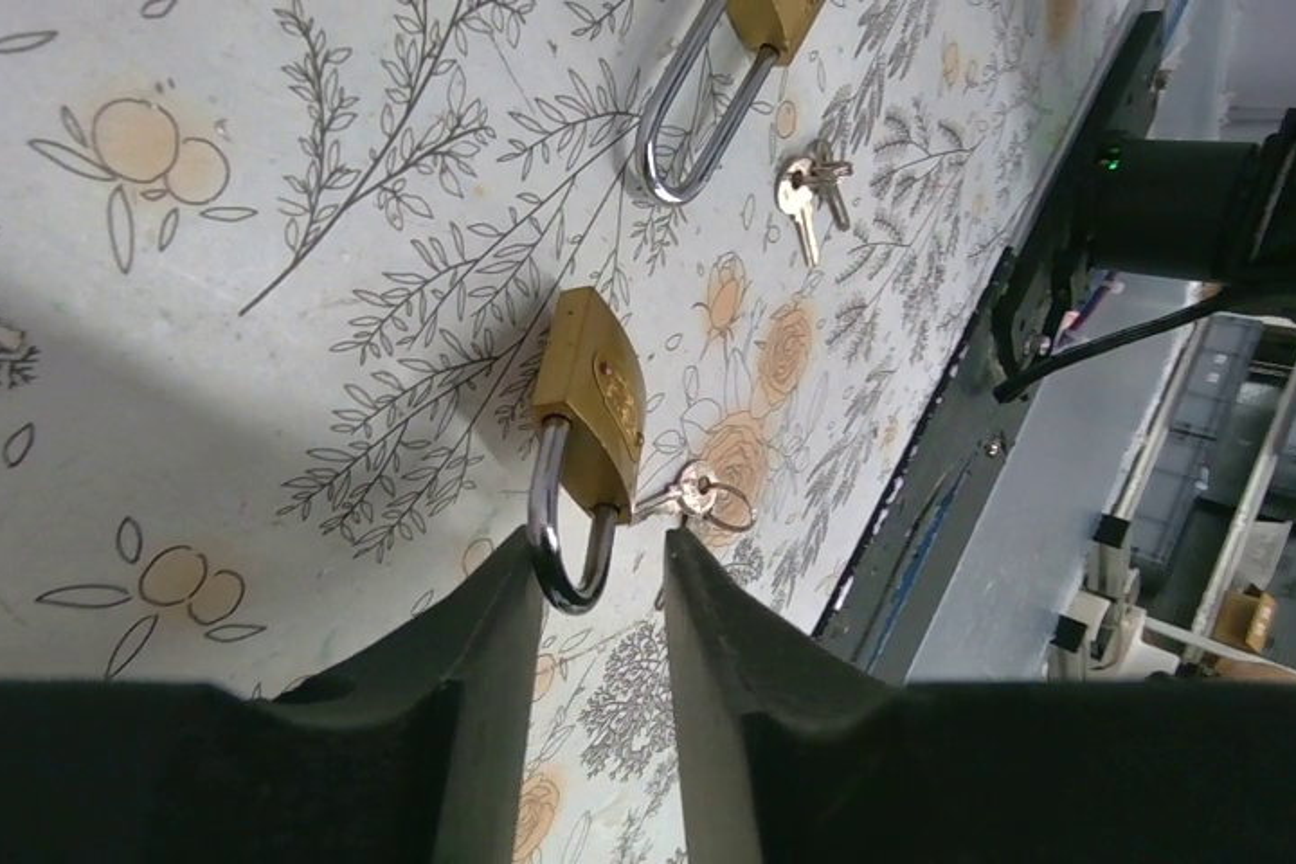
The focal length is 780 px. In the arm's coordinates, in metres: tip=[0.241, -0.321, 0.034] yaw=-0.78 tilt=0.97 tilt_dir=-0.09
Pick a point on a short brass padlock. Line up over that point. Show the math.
Short brass padlock: pixel (596, 386)
Spot straight below the gripper: (603, 537)
Gap right in the picture ≈ -0.001 m
Gap up in the picture ≈ 0.030 m
Picture right, in the arm's axes = (cos(yaw), sin(yaw)) = (cos(-0.78), sin(-0.78)) = (0.711, -0.703)
Picture up, in the arm's axes = (-sin(yaw), cos(yaw)) = (0.703, 0.711)
Move = gap right · picture right + gap up · picture up = -0.001 · (0.711, -0.703) + 0.030 · (0.703, 0.711) = (0.020, 0.022) m
Target = tip + move = (0.241, -0.321) + (0.020, 0.022) = (0.261, -0.299) m
Distance to move = √(0.020² + 0.022²) = 0.030 m
Lined up already (within 0.02 m)? 0.030 ≥ 0.02, so no
